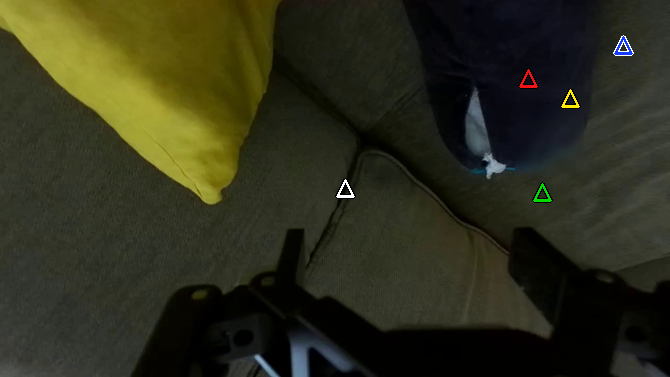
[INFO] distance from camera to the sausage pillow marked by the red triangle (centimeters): 36.7
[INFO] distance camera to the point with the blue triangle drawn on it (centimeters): 47.0
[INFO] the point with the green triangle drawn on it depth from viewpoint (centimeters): 62.7
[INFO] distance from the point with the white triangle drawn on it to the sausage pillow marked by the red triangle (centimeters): 25.8
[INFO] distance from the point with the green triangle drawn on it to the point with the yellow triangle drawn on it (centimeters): 27.5
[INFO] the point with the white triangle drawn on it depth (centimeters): 53.0
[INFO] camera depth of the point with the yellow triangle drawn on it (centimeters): 38.8
